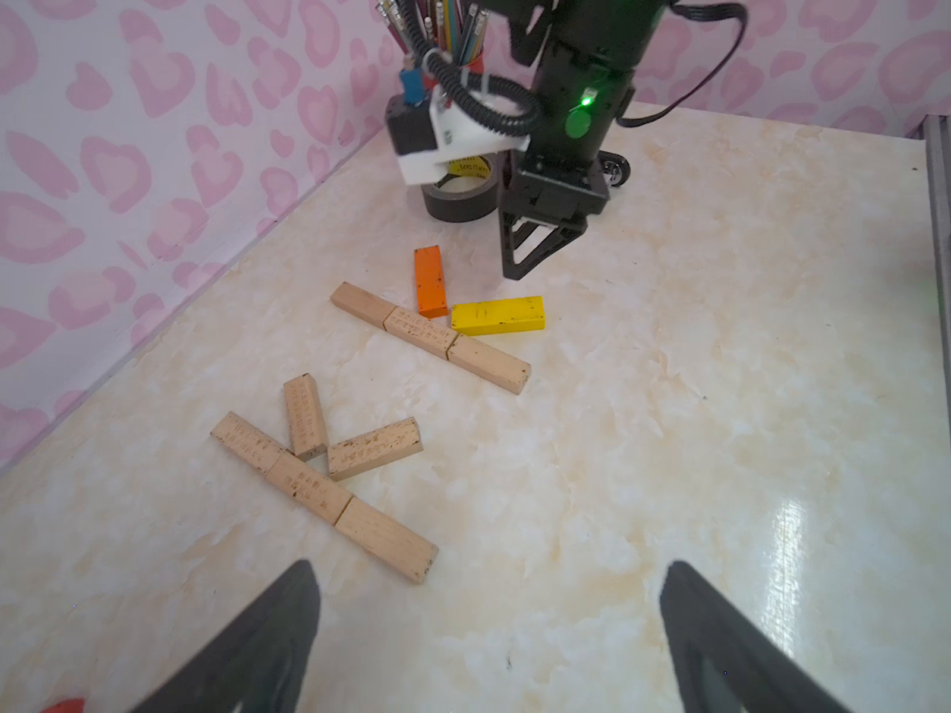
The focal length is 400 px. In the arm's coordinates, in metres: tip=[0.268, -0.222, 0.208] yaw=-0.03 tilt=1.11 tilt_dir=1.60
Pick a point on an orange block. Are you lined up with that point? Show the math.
Orange block: at (427, 256)
Where the gripper would land if it went straight down: (525, 636)
Offset right in the picture ≈ -0.089 m
Offset up in the picture ≈ 0.327 m
Picture right, in the arm's axes = (cos(yaw), sin(yaw)) = (cos(-0.03), sin(-0.03)) = (1.000, -0.030)
Picture up, in the arm's axes = (-sin(yaw), cos(yaw)) = (0.030, 1.000)
Move = offset right * picture right + offset up * picture up = -0.089 * (1.000, -0.030) + 0.327 * (0.030, 1.000) = (-0.079, 0.330) m
Goal = tip + move = (0.268, -0.222) + (-0.079, 0.330) = (0.189, 0.108) m
Distance to move = sqrt((-0.079)^2 + 0.330^2) = 0.339 m
Lined up (within 0.02 m)? 0.339 >= 0.02, so no
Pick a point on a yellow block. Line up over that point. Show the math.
Yellow block: at (503, 315)
Where the gripper would land if it went straight down: (525, 636)
Offset right in the picture ≈ -0.008 m
Offset up in the picture ≈ 0.239 m
Picture right, in the arm's axes = (cos(yaw), sin(yaw)) = (cos(-0.03), sin(-0.03)) = (1.000, -0.030)
Picture up, in the arm's axes = (-sin(yaw), cos(yaw)) = (0.030, 1.000)
Move = offset right * picture right + offset up * picture up = -0.008 * (1.000, -0.030) + 0.239 * (0.030, 1.000) = (-0.001, 0.239) m
Goal = tip + move = (0.268, -0.222) + (-0.001, 0.239) = (0.267, 0.017) m
Distance to move = sqrt((-0.001)^2 + 0.239^2) = 0.239 m
Already lined up (within 0.02 m)? 0.239 >= 0.02, so no
